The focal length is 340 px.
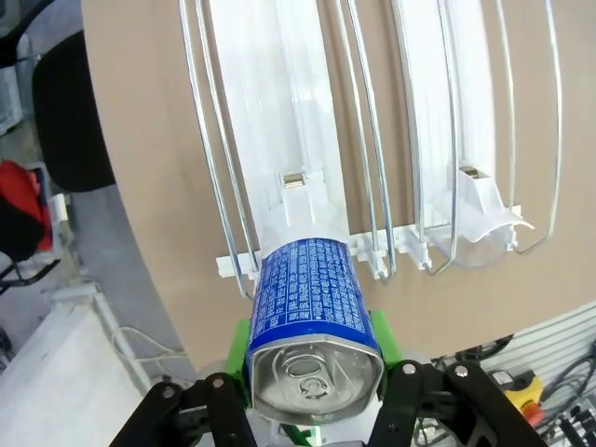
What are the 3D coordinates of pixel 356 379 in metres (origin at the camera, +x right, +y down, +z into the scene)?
(0.020, 0.053, 0.111)

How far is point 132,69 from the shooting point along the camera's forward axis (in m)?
0.194

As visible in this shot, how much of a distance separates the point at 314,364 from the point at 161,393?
0.051m

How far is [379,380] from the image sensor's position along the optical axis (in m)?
0.107

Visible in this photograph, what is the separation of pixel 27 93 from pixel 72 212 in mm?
517

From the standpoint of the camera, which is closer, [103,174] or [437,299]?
[437,299]

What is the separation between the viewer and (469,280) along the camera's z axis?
26.9cm

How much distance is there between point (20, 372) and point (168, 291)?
1.317 m

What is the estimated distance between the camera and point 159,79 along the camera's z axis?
198mm

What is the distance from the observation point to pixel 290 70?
0.193 meters

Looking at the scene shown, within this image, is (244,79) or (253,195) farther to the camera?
(253,195)

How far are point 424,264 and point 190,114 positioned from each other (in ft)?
0.616

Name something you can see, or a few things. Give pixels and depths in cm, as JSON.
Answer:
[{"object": "slim blue-and-white can", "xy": [313, 302], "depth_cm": 12.1}]

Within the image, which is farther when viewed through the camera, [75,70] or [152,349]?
[152,349]

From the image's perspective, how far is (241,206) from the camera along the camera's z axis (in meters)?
0.231

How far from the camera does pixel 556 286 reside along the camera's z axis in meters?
0.280

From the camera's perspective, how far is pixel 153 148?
21.7 cm

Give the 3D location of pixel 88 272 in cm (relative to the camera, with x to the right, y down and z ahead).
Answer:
(-90.0, 18.5, 125.1)
